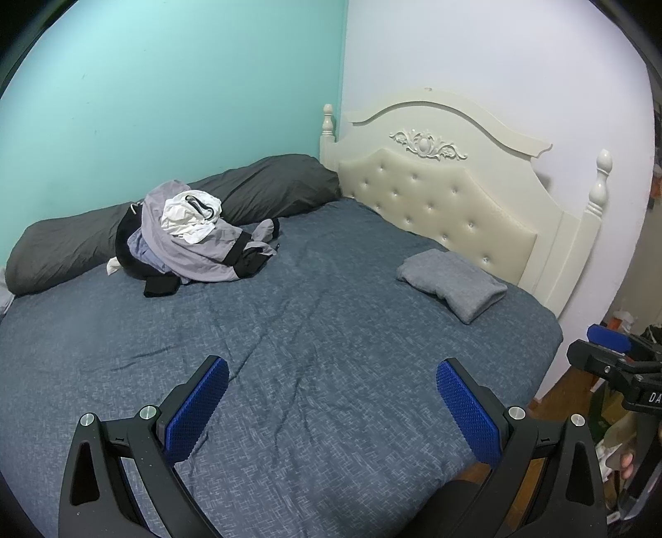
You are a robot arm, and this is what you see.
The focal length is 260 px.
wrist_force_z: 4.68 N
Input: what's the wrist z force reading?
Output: 4.68 N
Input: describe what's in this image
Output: A gripper with blue pads is held over a bed with a blue-grey cover, a heap of clothes, dark pillows, a folded grey cloth item and an ornate cream headboard.
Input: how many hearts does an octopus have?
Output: An octopus has three hearts.
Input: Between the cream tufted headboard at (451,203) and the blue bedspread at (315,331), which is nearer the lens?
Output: the blue bedspread
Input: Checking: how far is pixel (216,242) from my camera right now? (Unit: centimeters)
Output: 75.3 centimeters
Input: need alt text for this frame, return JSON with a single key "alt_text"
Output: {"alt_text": "Wide-angle view over a bed with a pile of clothes and a folded grey cloth, with two blue-padded gripper jaws in the foreground"}
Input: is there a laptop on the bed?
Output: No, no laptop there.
